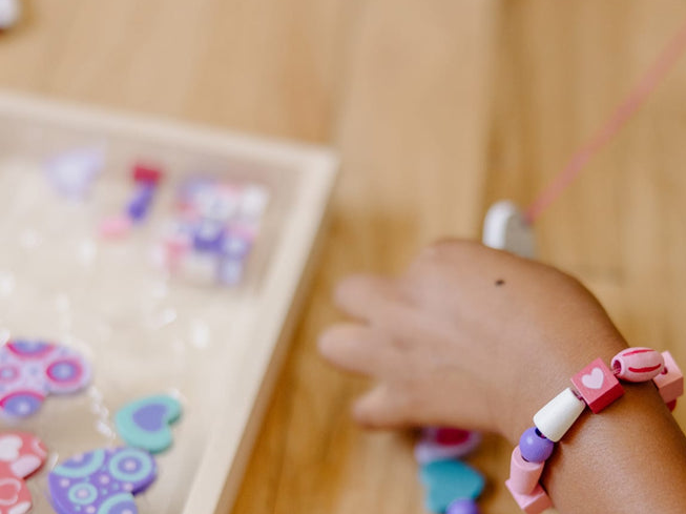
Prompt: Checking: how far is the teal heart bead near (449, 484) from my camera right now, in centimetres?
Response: 50.2 cm

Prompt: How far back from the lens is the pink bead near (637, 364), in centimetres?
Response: 43.6 cm

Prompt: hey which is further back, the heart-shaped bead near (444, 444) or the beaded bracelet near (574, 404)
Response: The heart-shaped bead

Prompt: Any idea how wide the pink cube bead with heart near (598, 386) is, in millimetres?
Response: 11 mm

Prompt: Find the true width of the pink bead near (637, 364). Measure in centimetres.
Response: 0.9 cm

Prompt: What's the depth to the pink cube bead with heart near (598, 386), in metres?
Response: 0.432 m

